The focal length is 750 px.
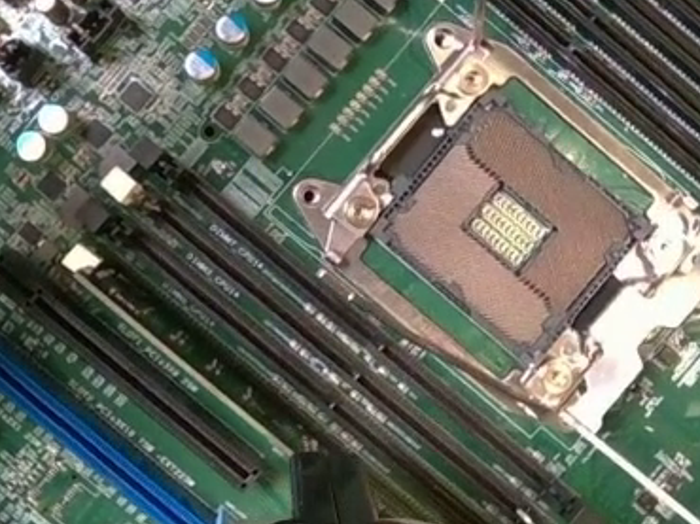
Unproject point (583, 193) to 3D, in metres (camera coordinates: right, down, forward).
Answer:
(0.064, -0.019, 0.211)

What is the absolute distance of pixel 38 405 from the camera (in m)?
0.190

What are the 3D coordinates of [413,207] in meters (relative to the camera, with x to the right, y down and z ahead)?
(0.017, -0.015, 0.205)

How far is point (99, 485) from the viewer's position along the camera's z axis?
20.4cm

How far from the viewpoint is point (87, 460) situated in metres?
0.194

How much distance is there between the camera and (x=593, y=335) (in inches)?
8.27

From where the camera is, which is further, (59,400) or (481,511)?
(481,511)

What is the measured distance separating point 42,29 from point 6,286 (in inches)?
2.77

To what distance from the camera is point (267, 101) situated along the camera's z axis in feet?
0.635

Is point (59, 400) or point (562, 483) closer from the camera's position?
point (59, 400)

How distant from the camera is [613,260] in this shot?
0.695ft

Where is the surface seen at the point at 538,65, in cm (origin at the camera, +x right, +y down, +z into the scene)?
(5.2, -5.5, 20.8)

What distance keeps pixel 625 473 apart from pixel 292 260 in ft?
0.363

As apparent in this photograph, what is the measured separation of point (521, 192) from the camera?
20.8 cm

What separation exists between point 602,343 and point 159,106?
136 mm

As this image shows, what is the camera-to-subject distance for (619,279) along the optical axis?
21.4 cm

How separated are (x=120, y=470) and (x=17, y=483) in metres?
0.032

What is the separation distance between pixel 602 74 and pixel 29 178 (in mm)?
159

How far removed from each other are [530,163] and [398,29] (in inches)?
2.03

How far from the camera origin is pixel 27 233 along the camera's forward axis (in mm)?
195
